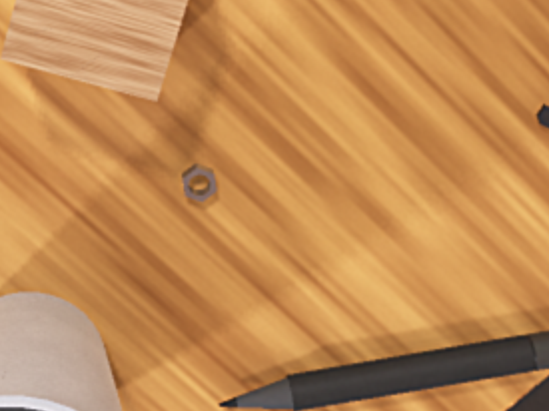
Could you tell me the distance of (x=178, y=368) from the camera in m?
0.380

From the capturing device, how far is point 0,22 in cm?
33.3

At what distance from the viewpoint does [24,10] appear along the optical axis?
0.955 feet

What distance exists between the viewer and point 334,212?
368 mm

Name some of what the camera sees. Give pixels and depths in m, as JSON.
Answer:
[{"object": "marker", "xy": [410, 374], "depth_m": 0.379}, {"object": "nut", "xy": [198, 172], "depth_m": 0.352}]

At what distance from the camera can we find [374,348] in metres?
0.387
